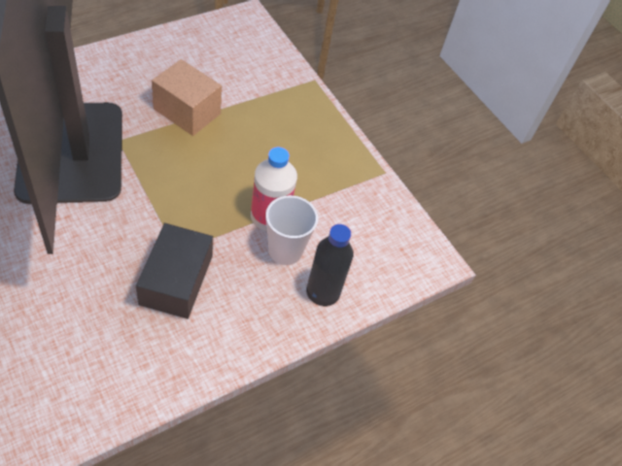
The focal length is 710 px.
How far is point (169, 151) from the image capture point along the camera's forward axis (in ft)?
4.007

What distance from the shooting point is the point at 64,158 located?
1.172 meters

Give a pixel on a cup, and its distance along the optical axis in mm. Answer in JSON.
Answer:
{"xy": [290, 222], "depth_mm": 1123}

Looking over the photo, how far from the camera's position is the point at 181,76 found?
1228mm

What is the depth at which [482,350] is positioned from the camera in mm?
2067

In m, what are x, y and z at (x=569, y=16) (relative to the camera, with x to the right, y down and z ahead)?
(0.779, -0.653, 2.188)

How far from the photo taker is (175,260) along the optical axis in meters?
1.032

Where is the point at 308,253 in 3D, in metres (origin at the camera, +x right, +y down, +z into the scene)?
(-0.004, 0.033, 1.140)

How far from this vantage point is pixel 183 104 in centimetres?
120.1

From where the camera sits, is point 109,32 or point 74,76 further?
point 109,32

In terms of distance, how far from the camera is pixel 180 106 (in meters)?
1.211

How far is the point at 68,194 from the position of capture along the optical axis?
1.132 metres

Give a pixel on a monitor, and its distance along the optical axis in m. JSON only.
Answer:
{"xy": [41, 107], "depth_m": 0.911}

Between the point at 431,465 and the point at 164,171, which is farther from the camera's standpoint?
the point at 431,465

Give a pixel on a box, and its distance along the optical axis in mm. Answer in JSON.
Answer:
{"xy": [187, 97], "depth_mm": 1201}

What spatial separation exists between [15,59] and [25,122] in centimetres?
7.6

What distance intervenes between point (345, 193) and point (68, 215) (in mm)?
459

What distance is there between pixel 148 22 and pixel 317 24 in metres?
0.655

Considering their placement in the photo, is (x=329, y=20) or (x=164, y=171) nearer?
(x=164, y=171)

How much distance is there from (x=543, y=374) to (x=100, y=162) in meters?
1.434

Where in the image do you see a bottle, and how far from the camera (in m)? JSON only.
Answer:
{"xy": [271, 184], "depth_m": 1.064}
